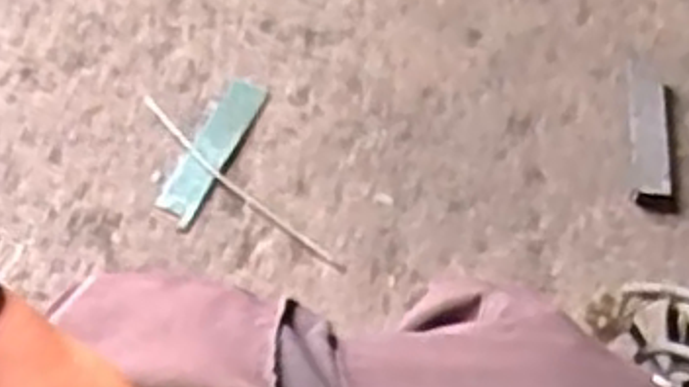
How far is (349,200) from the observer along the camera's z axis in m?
0.944

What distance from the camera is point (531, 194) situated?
0.950 m

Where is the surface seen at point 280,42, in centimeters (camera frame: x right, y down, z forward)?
(-5.2, -12.4, 100.9)

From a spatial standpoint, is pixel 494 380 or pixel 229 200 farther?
pixel 229 200

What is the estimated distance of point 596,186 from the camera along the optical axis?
3.110 feet

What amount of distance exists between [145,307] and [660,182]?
0.590 m

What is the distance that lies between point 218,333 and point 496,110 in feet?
1.952

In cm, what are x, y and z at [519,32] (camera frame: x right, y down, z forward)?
(14.4, -13.2, 102.5)

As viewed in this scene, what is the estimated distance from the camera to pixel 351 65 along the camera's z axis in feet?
3.275

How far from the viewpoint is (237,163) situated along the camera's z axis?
951mm

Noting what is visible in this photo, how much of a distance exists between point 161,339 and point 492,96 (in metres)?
0.610

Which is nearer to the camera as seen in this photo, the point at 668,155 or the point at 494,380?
the point at 494,380

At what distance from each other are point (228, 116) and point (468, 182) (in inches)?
7.68

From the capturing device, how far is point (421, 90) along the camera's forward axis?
3.234 feet

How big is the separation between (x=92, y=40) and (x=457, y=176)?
0.318m

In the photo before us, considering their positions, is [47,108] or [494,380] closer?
[494,380]

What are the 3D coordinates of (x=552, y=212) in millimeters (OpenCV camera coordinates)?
(159, 14, 945)

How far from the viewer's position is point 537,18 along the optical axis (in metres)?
1.028

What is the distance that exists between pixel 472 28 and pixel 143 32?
0.269 metres

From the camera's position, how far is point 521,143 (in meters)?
0.971

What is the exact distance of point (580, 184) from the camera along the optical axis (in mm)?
949
